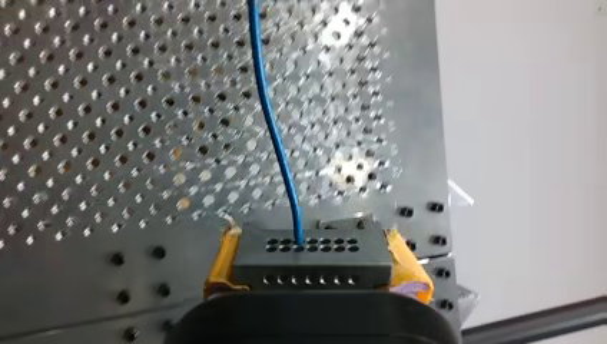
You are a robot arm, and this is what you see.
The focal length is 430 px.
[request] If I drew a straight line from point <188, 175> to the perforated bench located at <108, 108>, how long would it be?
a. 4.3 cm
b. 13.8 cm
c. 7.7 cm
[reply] c
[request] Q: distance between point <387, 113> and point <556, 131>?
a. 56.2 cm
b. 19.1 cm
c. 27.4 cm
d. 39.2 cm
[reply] b
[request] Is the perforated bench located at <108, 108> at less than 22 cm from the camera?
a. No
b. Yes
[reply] a
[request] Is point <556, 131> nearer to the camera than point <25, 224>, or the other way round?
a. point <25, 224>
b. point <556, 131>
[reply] a
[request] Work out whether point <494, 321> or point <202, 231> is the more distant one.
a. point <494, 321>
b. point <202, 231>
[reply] a
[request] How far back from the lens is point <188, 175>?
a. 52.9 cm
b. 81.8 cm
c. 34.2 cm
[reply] c
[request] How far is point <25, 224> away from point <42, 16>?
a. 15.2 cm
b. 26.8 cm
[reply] a
